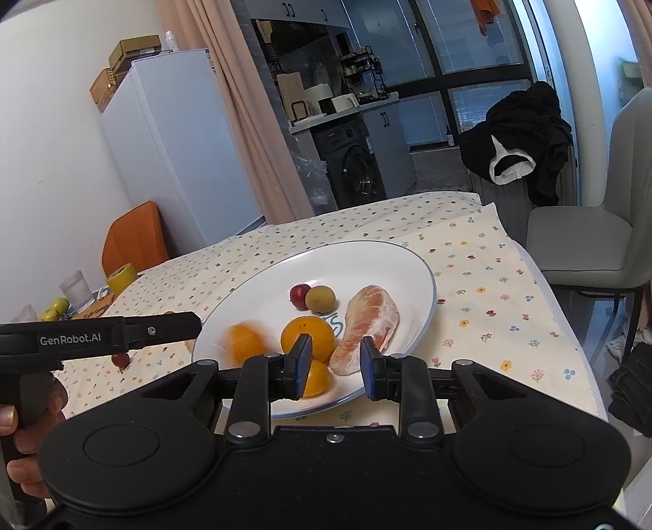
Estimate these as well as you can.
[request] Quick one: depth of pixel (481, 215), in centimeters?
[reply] 32.2 centimeters or so.
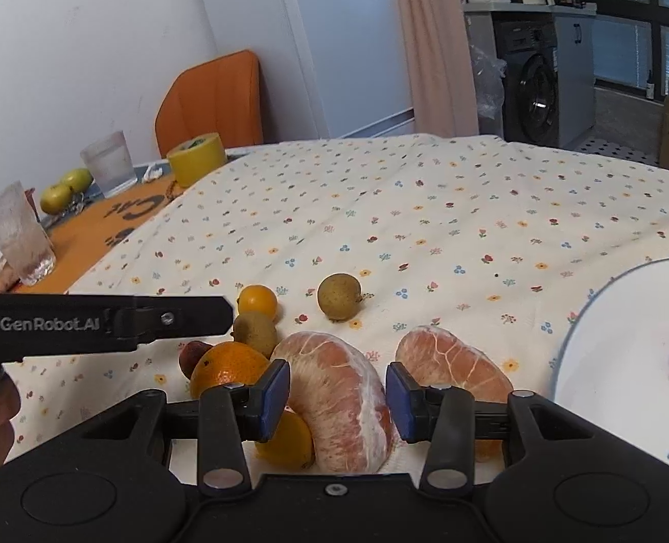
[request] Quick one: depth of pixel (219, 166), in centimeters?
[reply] 49.4 centimeters or so.
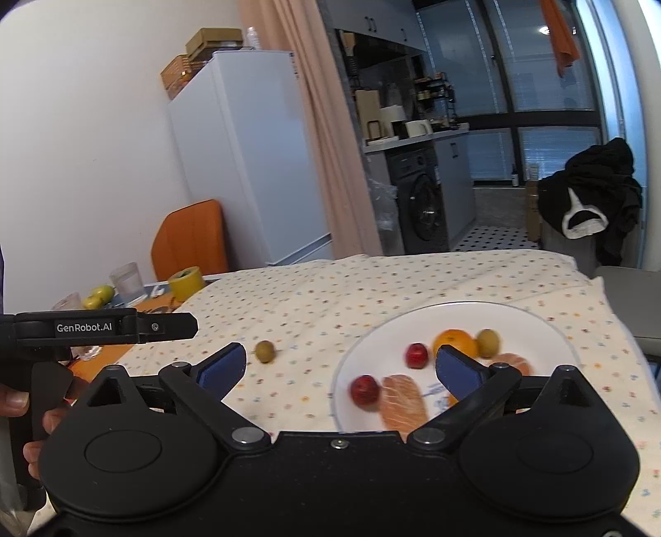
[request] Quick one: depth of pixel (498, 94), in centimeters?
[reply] 206.1 centimeters or so.
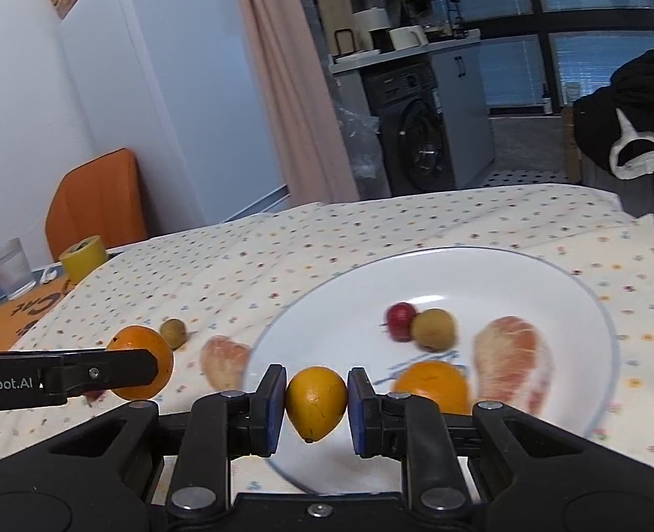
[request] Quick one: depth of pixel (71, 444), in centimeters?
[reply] 6.8 centimeters or so.
